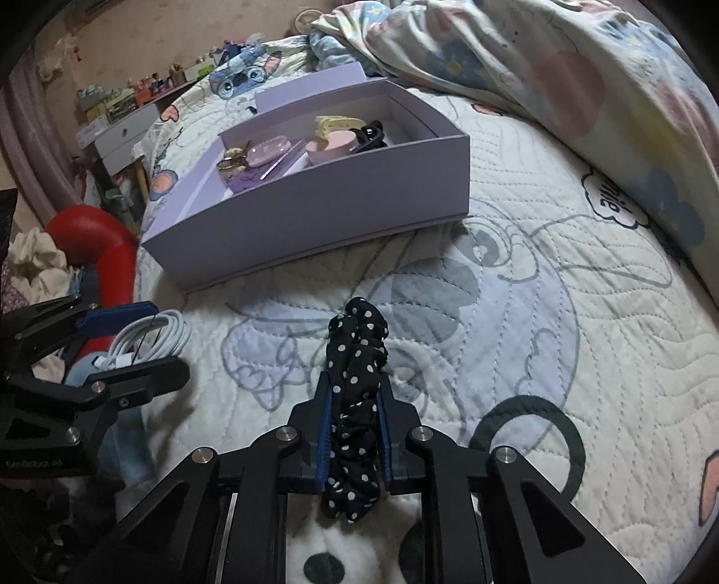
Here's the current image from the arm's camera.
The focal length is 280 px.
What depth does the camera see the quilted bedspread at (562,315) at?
13.0 cm
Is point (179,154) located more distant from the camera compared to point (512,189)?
yes
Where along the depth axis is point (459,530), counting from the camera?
4.1 cm
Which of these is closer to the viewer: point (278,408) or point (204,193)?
point (278,408)
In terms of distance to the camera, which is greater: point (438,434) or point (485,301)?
point (485,301)
